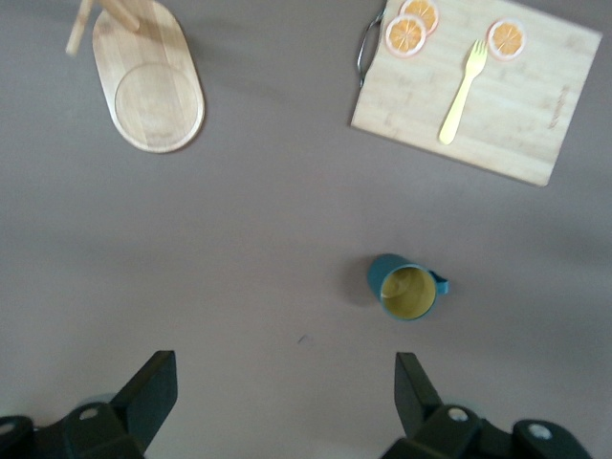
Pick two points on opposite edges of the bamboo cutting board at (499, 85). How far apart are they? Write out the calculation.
Physical size ≈ 32.4 cm
Opposite edges: (378, 47), (573, 109)
Size in pixels = sqrt((573 - 378)^2 + (109 - 47)^2) = 205 px
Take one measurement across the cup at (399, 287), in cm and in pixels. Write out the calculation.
Physical size ≈ 10.9 cm
Opposite edges: (368, 272), (433, 304)
Size in pixels = sqrt((433 - 368)^2 + (304 - 272)^2) = 72 px
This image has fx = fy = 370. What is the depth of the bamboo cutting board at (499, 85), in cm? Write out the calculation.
Distance from the camera = focal length * physical size / size in pixels = 370 * 32.4 / 205 = 58.5 cm
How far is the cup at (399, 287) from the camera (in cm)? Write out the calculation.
Distance from the camera = focal length * physical size / size in pixels = 370 * 10.9 / 72 = 56.0 cm
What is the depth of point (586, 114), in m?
0.594
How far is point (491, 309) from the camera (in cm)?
63.1
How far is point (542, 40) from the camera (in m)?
0.557
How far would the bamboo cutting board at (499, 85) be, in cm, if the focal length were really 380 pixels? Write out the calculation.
Distance from the camera = focal length * physical size / size in pixels = 380 * 32.4 / 205 = 60.1 cm
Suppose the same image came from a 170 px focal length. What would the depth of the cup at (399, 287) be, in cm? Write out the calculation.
Distance from the camera = focal length * physical size / size in pixels = 170 * 10.9 / 72 = 25.7 cm
